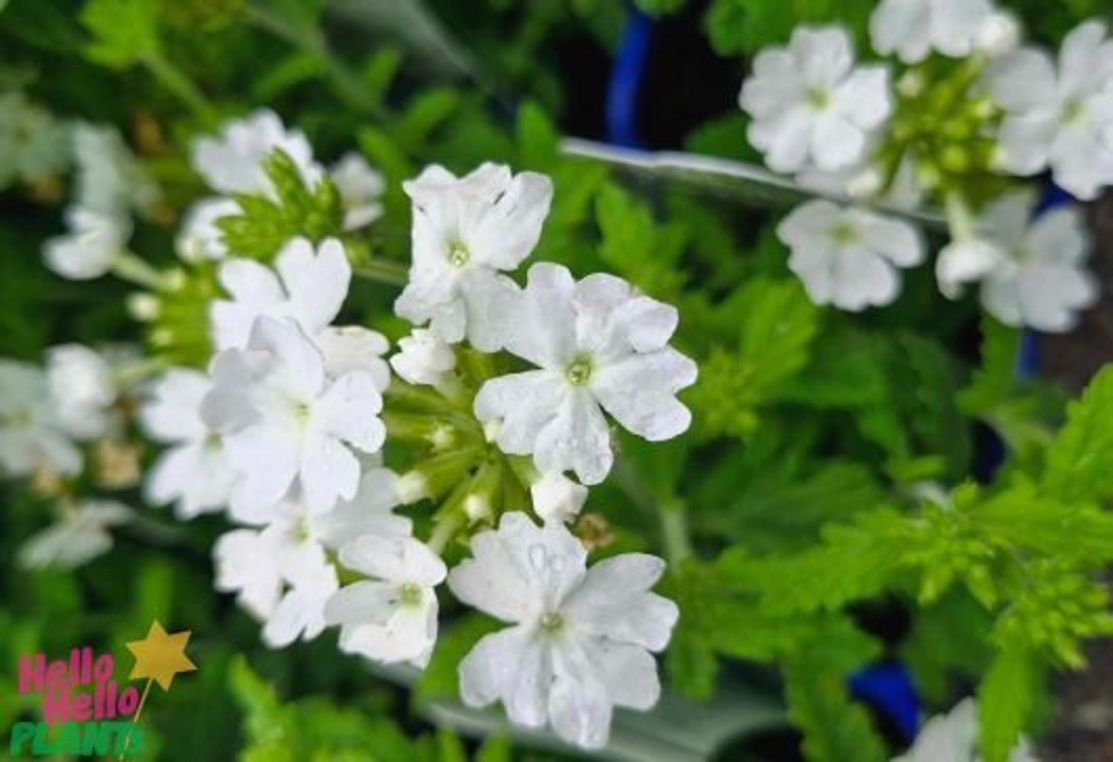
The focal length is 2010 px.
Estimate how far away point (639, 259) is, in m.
0.209
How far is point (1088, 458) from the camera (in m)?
0.188
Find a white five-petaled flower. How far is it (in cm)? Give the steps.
Pixel: (561, 628)
Edge pixels: (475, 536), (635, 708)
Span in pixels = √((635 − 475)² + (708 − 536)²) = 235 px
Actual span ≈ 2.1 cm
Depth = focal length × actual span ÷ span in pixels = 2010 × 2.1 ÷ 235 = 18.0 cm
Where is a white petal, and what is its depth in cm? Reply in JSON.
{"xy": [647, 393], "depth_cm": 17.3}
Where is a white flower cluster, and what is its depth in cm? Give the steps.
Pixel: (337, 433)
Edge pixels: (198, 143), (639, 704)
Span in pixels = √((639 − 198)² + (704 − 143)²) = 714 px
Actual span ≈ 6.3 cm
Depth = focal length × actual span ÷ span in pixels = 2010 × 6.3 ÷ 714 = 17.7 cm
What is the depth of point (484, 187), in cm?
17.6
